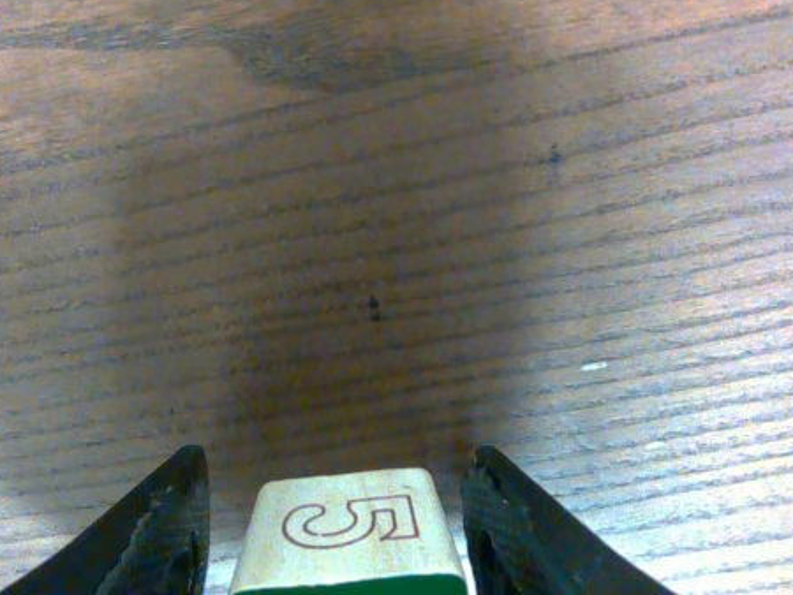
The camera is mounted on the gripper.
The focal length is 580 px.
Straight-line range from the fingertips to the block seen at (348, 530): 1.6 cm.
